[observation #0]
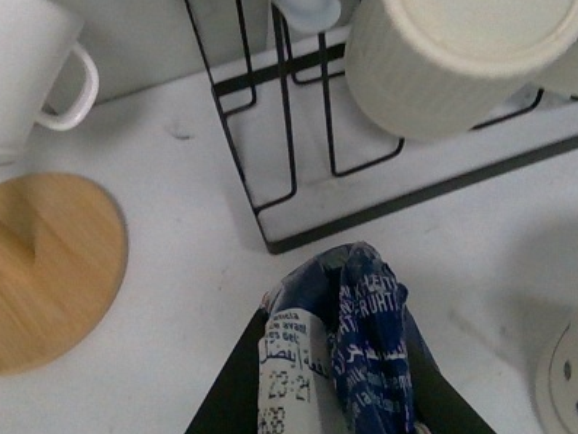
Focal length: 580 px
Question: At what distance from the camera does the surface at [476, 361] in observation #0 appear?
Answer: 0.290 m

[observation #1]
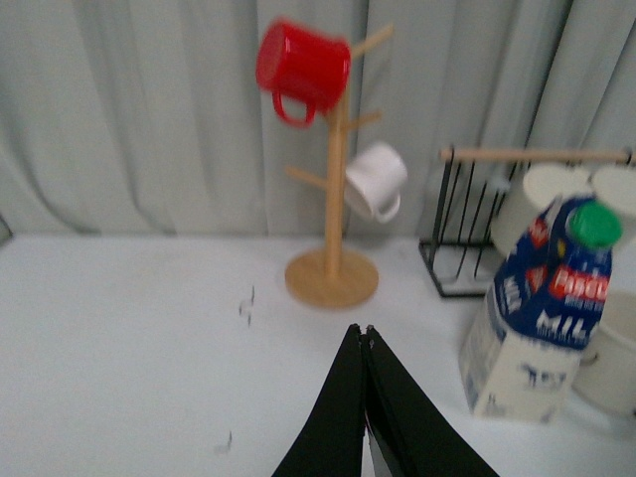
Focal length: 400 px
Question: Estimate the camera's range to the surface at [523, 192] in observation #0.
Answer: 0.334 m

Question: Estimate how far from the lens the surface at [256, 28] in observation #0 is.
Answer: 0.360 m

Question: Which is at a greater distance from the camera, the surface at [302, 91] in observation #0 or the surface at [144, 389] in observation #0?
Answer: the surface at [302, 91] in observation #0

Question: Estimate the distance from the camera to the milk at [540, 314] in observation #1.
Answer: 0.279 m

